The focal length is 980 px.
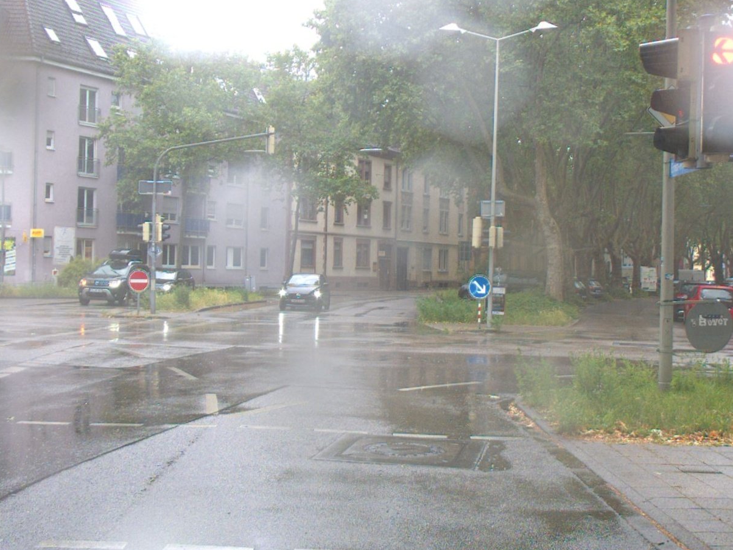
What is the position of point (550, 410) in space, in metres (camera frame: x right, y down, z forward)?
(1.96, 1.38, 10.53)

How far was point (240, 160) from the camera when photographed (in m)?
55.6

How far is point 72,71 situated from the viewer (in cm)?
5470

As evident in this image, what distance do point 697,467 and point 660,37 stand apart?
10.3ft

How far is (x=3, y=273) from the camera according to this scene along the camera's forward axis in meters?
52.6

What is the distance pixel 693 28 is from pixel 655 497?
3.20 m

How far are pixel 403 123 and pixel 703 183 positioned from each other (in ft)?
126

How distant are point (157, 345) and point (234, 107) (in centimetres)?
2955

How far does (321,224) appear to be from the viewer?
7656 cm

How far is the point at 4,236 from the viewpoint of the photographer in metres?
52.6

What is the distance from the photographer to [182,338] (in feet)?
98.0

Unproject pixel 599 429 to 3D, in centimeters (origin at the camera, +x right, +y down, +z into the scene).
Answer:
(220, 138, 926)

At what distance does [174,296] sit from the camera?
36.1m

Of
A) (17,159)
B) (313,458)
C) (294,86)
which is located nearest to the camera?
(313,458)

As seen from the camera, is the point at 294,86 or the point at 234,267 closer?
the point at 294,86

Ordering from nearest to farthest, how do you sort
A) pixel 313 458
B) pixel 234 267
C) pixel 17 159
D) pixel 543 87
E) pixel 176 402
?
pixel 313 458
pixel 176 402
pixel 543 87
pixel 17 159
pixel 234 267

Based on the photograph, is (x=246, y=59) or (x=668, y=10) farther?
(x=246, y=59)

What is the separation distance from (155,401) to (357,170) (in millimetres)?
39038

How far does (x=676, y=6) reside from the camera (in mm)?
7059

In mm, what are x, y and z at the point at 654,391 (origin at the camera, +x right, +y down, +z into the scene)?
(3247, 1248, 11087)

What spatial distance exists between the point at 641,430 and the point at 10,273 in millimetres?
48544

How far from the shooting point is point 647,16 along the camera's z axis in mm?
7152

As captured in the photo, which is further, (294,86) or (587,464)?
(294,86)
